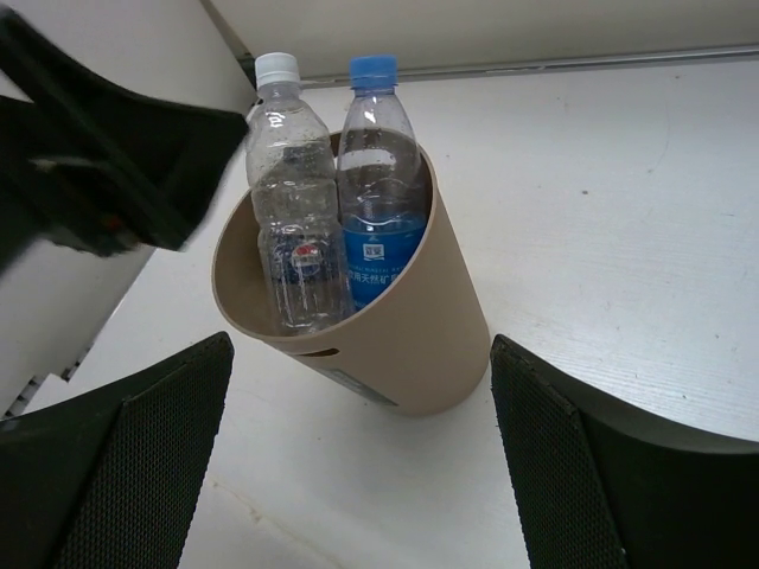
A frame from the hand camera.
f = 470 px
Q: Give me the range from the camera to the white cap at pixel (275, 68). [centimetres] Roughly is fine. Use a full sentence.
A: The white cap at pixel (275, 68) appears at a camera distance of 31 centimetres.
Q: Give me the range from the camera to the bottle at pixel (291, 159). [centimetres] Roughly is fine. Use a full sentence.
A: The bottle at pixel (291, 159) appears at a camera distance of 31 centimetres.
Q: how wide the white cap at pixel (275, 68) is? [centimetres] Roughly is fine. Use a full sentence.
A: To fit around the white cap at pixel (275, 68), the fingers should spread 2 centimetres.
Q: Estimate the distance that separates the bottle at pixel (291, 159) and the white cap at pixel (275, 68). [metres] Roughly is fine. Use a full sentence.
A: The bottle at pixel (291, 159) and the white cap at pixel (275, 68) sit about 0.06 metres from each other.
